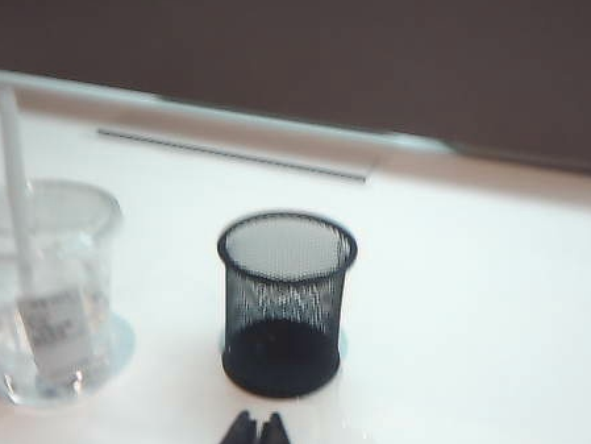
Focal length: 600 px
Which is nearer in depth, the spot at pixel (241,373) or the spot at pixel (274,162)?
=> Pretty sure it's the spot at pixel (241,373).
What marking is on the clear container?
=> It has a pale label with blurry print on it.
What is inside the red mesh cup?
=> The mesh cup is black, and it looks empty.
quick check: the white table @ (548,326) or the spot at pixel (129,92) closer to cam?
=> The white table @ (548,326) is closer to the camera.
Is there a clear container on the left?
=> Yes, a clear container is on the left.
Report the depth value at the spot at pixel (502,138). Give it in mm.
=> 772 mm.
